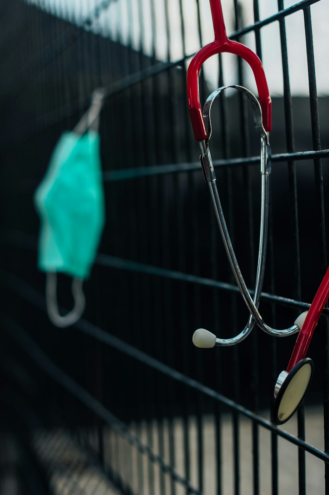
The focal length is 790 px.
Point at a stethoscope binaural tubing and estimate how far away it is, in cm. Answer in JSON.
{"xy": [262, 220], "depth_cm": 52.7}
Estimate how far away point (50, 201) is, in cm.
90.4
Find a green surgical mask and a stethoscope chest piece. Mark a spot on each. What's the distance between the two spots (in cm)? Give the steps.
Green surgical mask: pixel (70, 216), depth: about 89.6 cm
Stethoscope chest piece: pixel (291, 390), depth: about 48.8 cm
Difference across the image: about 22.3 cm
Depth difference = 89.6 - 48.8 = 40.8 cm
Straight-line distance = sqrt(difference across the image^2 + depth difference^2) = sqrt(22.3^2 + 40.8^2) = 46.5 cm
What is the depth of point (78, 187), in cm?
87.8
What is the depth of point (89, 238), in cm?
88.8
